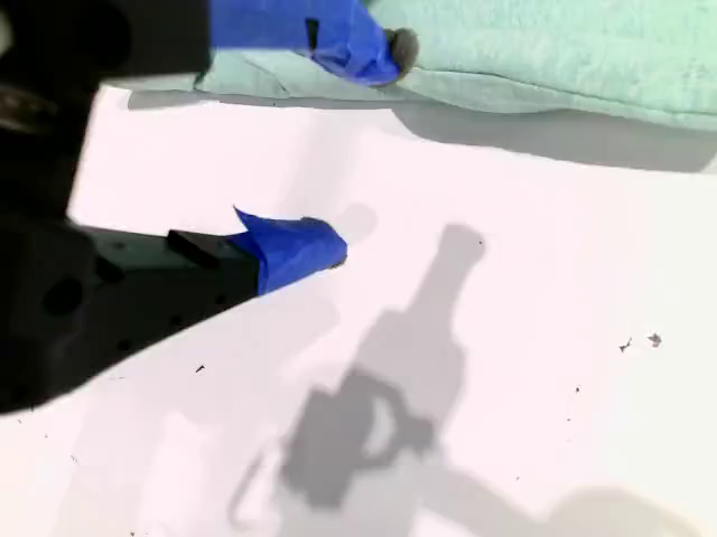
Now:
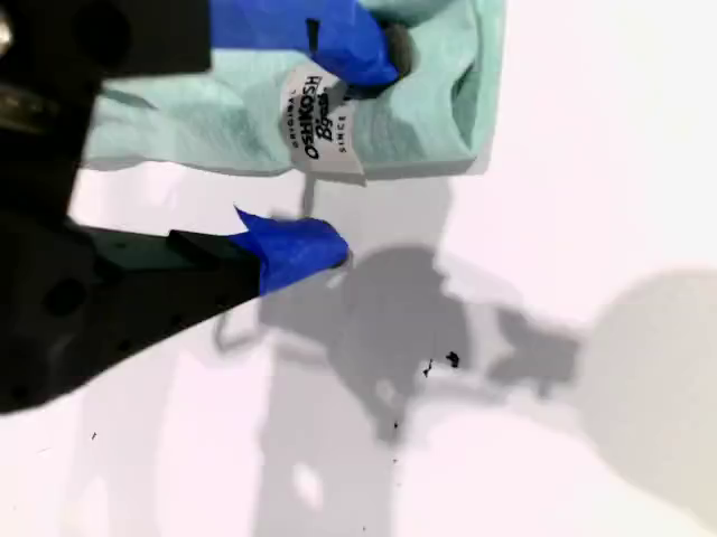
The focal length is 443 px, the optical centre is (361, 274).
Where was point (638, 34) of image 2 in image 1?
out of view
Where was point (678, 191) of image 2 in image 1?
out of view
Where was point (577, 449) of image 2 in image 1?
out of view
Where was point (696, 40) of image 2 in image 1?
out of view
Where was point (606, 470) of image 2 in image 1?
out of view
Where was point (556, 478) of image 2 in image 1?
out of view
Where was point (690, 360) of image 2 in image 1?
out of view
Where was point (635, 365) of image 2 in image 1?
out of view
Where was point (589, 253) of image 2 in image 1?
out of view
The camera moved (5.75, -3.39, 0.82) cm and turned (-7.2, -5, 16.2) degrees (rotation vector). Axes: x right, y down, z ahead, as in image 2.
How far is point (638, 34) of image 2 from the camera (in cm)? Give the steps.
Same point in image 1: out of view, so can't triangulate
Estimated depth ≈ 5.9 cm
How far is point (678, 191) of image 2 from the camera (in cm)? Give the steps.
Same point in image 1: out of view, so can't triangulate
Estimated depth ≈ 6.0 cm
